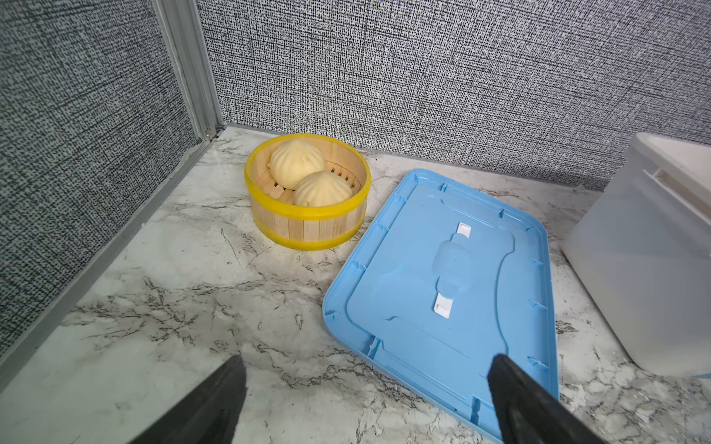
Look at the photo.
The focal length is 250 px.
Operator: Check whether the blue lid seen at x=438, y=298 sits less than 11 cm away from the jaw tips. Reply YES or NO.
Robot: NO
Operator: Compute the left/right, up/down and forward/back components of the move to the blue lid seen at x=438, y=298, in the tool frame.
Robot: 8.9 cm to the right, 11.6 cm down and 16.8 cm forward
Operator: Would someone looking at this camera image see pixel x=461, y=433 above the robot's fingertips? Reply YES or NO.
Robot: NO
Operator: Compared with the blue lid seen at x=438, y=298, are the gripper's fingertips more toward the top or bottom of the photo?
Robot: bottom
